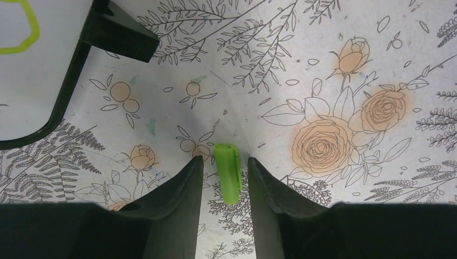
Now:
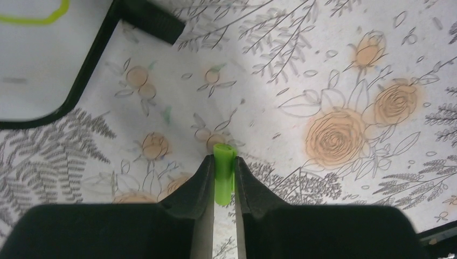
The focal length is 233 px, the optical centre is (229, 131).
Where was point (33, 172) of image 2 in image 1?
[30, 183]
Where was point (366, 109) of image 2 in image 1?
[353, 116]
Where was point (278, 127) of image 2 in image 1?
[262, 136]
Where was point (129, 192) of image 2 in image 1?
[121, 201]
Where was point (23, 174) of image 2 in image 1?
[21, 185]
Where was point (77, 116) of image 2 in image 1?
[66, 131]
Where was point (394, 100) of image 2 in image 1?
[381, 106]
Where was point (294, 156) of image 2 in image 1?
[281, 165]
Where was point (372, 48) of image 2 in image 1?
[355, 55]
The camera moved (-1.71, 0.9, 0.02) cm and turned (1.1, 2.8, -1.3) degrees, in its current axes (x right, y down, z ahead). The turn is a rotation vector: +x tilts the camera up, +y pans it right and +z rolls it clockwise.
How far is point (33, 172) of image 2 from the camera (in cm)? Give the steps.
Match in image 1: (30, 183)
Lens distortion: small
Without the rotation = (30, 183) rotated by (-1.1, -2.8, 1.3) degrees = (7, 185)
Shift in x = 7 - 33 = -26 px
Pixels from centre = 7 - 229 = -222 px
Depth = (focal length × move right - pixels from centre × move ahead) / shift = (233 × (-1.71) - (-222) × 0.02) / (-26) = (-398.43 - (-4.44)) / (-26) = -393.99 / (-26) = 15.2 cm
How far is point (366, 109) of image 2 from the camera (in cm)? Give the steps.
Match in image 1: (353, 116)
Lens distortion: small
Without the rotation = (353, 116) rotated by (-1.1, -2.8, 1.3) degrees = (339, 123)
Shift in x = 339 - 366 = -27 px
Pixels from centre = 339 - 229 = 110 px
Depth = (focal length × move right - pixels from centre × move ahead) / shift = (233 × (-1.71) - 110 × 0.02) / (-27) = (-398.43 - 2.2) / (-27) = -400.63 / (-27) = 14.8 cm
